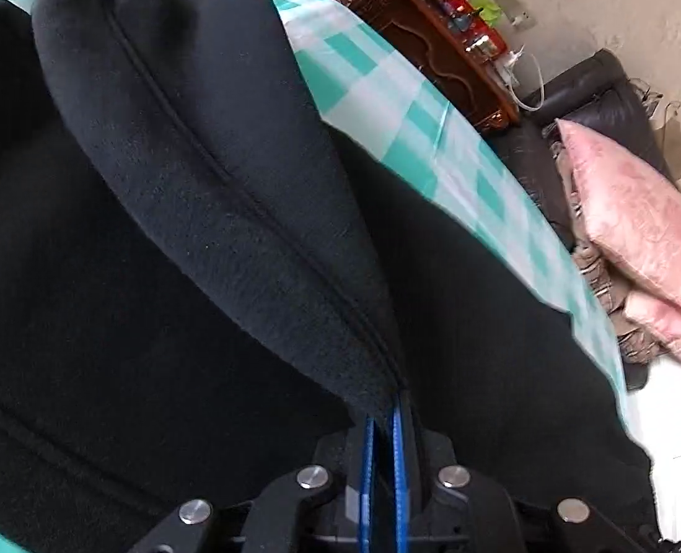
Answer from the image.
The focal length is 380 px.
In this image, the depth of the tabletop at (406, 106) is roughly 37.9 centimetres.
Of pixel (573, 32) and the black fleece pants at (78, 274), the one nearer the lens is the black fleece pants at (78, 274).
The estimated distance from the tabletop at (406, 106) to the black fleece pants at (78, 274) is 35.7 centimetres.
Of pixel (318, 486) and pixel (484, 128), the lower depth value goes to pixel (318, 486).
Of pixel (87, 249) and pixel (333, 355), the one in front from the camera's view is pixel (333, 355).
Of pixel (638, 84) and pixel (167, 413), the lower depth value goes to pixel (167, 413).
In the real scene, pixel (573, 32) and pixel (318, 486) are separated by 164.4 centimetres, point to point.
